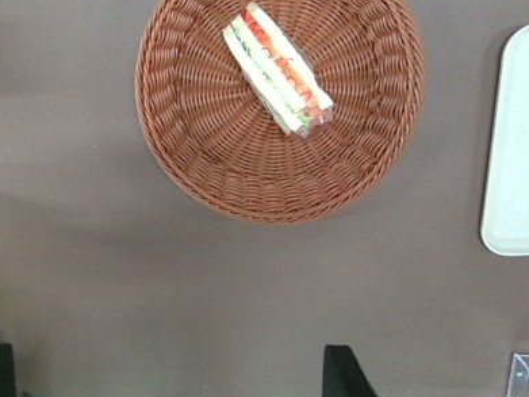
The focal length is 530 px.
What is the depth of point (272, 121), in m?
0.584
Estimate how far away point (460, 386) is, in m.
0.685
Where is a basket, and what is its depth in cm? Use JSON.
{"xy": [213, 136], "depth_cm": 59.7}
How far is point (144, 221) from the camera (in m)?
0.644
